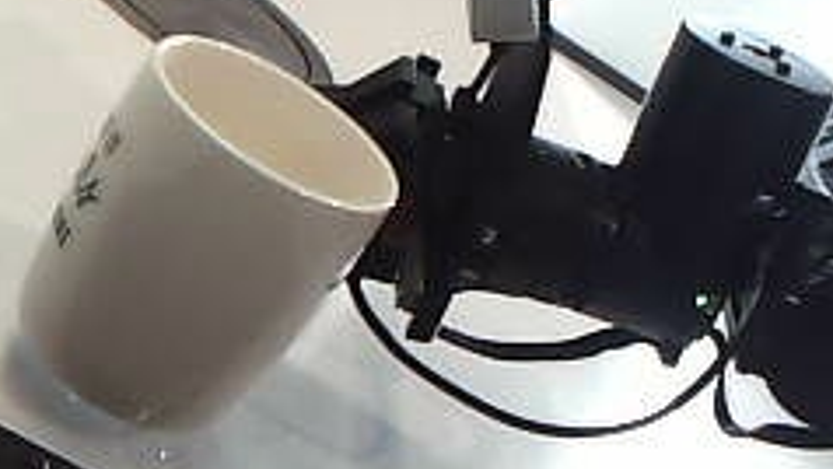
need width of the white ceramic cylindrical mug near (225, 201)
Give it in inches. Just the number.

3.3

